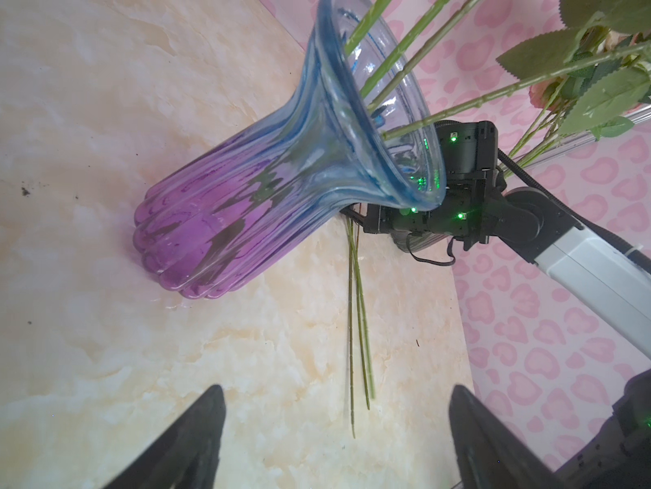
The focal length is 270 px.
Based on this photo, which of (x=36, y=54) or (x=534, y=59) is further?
(x=36, y=54)

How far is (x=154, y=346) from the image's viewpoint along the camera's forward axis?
0.220 metres

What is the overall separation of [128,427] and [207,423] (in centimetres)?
16.8

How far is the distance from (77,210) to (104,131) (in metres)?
0.070

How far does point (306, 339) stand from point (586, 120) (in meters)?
0.315

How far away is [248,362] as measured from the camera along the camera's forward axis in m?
0.274

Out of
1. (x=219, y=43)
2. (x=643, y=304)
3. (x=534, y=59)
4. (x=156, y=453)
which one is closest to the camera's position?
(x=156, y=453)

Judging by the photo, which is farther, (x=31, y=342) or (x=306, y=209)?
(x=31, y=342)

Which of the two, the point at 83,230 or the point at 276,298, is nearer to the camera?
the point at 83,230

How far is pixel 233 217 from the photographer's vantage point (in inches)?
6.51

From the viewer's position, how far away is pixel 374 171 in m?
0.102

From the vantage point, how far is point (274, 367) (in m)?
0.293

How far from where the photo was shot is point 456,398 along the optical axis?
8.7cm

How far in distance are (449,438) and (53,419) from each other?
0.608 metres

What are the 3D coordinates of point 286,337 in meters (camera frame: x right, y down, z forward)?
(-0.044, 0.099, 0.315)

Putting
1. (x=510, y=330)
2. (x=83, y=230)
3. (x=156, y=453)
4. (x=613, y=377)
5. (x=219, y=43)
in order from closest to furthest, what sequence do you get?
(x=156, y=453) < (x=83, y=230) < (x=219, y=43) < (x=613, y=377) < (x=510, y=330)

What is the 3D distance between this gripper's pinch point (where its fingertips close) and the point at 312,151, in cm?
9.1

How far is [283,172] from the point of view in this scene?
0.459 ft

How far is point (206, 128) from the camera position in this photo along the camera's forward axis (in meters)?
0.311

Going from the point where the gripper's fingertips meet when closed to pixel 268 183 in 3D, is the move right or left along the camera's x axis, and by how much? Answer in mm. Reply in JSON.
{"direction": "left", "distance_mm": 33}

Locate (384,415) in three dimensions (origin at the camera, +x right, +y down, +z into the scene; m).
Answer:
(0.088, 0.239, 0.405)

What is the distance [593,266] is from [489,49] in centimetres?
50.1

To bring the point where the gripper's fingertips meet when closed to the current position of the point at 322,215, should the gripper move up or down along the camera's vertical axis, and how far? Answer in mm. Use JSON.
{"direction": "up", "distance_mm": 66}

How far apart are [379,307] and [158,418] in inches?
13.63

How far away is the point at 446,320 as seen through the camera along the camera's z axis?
689mm

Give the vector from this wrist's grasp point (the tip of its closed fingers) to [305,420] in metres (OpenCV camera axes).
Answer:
(-0.024, 0.131, 0.209)

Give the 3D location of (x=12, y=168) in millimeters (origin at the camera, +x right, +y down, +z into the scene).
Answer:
(-209, -48, 189)
